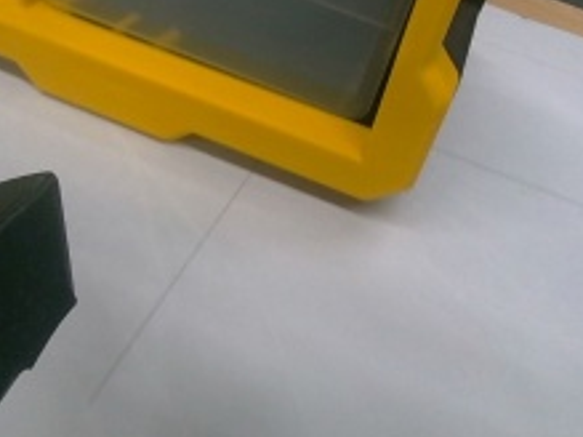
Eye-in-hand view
The image puts the organiser at (179, 86) at a depth of 6.8 in.
The nearer to the camera, of pixel (528, 331) and pixel (544, 115), is pixel (528, 331).
The camera sees pixel (14, 387) at a depth of 5.1 in.
Measured from the camera, the closer of pixel (310, 182) and pixel (190, 291) is pixel (190, 291).
The camera is separated from pixel (65, 94) by 7.5 in.
Pixel (49, 41) is at a depth of 7.0 in.
